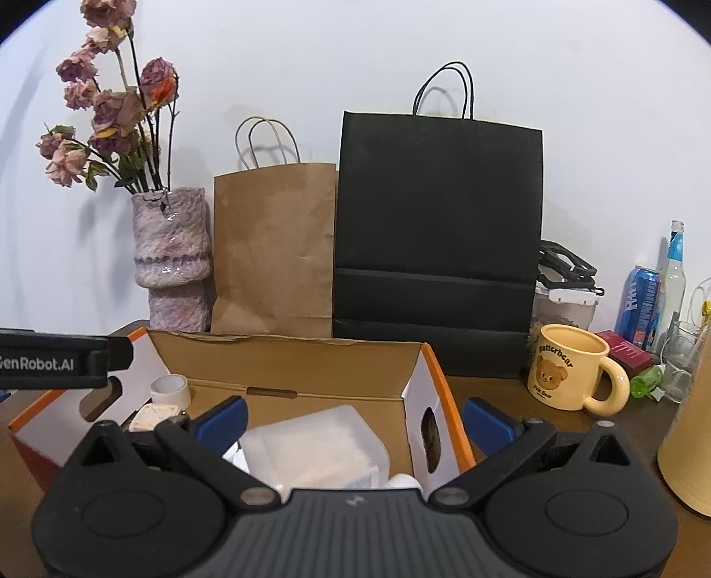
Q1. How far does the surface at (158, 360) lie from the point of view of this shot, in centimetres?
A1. 34.6 cm

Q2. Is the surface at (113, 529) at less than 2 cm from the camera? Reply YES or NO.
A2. NO

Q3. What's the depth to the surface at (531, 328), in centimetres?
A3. 39.6 cm

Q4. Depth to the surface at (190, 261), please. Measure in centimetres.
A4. 45.3 cm

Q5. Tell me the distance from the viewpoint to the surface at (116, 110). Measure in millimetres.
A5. 271 mm

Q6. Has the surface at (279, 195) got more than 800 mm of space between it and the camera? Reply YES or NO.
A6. NO

